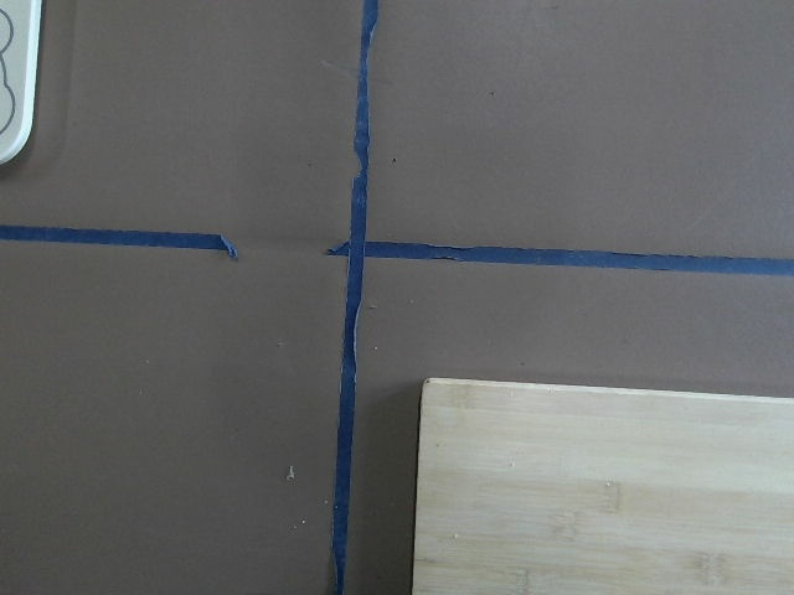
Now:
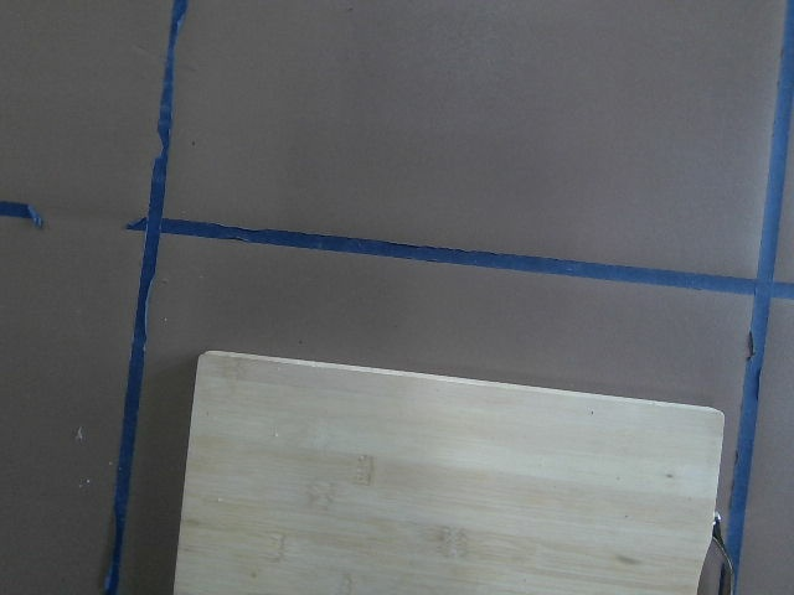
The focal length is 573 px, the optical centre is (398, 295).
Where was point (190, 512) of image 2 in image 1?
[424, 550]
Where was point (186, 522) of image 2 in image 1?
[421, 561]
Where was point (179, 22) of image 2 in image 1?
[370, 33]
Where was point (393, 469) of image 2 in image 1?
[643, 494]
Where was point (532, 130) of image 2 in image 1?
[763, 124]
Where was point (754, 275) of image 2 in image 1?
out of view
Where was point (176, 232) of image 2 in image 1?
[382, 255]
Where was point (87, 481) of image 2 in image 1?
[302, 522]
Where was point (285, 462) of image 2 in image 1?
[525, 493]
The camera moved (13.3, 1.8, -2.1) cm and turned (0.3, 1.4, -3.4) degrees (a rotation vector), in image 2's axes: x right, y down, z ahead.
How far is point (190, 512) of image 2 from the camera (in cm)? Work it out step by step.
In image 1: (424, 550)
Lens distortion: small
Without the rotation = (424, 550) rotated by (-0.3, -1.4, 3.4) degrees = (395, 554)
Disparity in x = 395 - 190 = 205 px
Pixels from centre = 395 - 398 = -3 px
Depth = (focal length * move right - pixels from centre * move ahead) / disparity = (573 * 13.3 - (-3) * (-2.1)) / 205 = (7620.9 - 6.3) / 205 = 7614.6 / 205 = 37.1 cm
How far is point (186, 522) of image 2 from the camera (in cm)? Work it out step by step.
In image 1: (421, 561)
Lens distortion: small
Without the rotation = (421, 561) rotated by (-0.3, -1.4, 3.4) degrees = (391, 565)
Disparity in x = 391 - 186 = 205 px
Pixels from centre = 391 - 398 = -7 px
Depth = (focal length * move right - pixels from centre * move ahead) / disparity = (573 * 13.3 - (-7) * (-2.1)) / 205 = (7620.9 - 14.7) / 205 = 7606.2 / 205 = 37.1 cm
